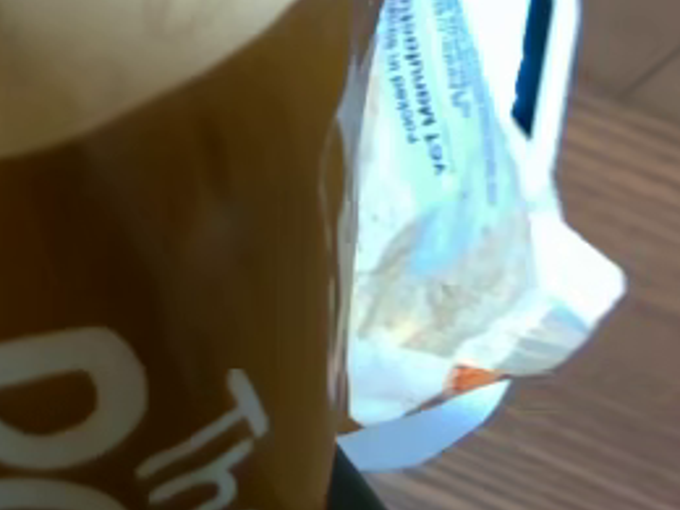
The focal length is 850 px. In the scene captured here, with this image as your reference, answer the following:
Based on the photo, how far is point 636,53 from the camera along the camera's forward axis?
0.31m

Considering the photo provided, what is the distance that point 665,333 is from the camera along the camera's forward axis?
278 mm

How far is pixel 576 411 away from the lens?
25.5 cm

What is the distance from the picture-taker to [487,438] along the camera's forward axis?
0.24 meters

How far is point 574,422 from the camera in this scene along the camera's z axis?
0.25 metres

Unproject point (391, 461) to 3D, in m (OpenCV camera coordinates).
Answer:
(0.011, 0.051, 0.222)

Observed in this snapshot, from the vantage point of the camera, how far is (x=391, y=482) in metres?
0.23

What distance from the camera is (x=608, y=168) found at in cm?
29.5

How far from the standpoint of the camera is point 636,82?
0.31 meters

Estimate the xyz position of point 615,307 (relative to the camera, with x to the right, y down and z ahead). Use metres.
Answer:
(0.080, 0.014, 0.274)

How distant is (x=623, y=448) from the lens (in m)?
0.26

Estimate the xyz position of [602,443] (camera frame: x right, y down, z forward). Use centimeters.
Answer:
(7.0, 5.0, 25.5)
